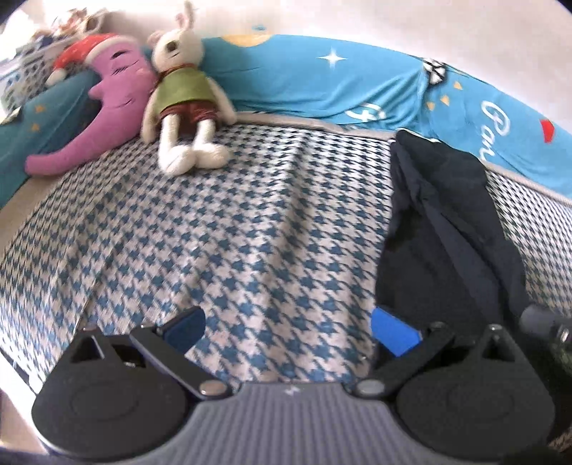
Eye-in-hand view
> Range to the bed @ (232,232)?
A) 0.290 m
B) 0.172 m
A)
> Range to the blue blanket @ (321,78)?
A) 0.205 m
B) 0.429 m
B)
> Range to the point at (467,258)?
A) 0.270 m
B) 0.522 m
A)
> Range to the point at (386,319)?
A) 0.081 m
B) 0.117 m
B)
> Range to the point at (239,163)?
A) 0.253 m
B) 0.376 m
B)
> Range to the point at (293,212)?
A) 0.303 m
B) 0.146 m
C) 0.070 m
A)
